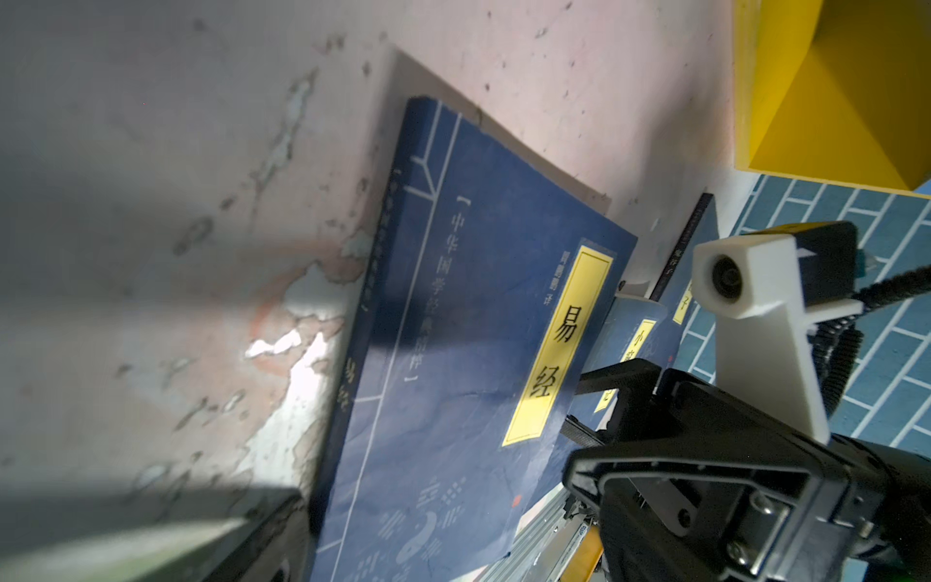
aligned with the topmost book within 30 millimeters? Write 1 for yes and 0 for no.
0

Please estimate how far the topmost book lies ahead of the gripper tips along its pointing axis. Give it in millimetres. Digits only.
26

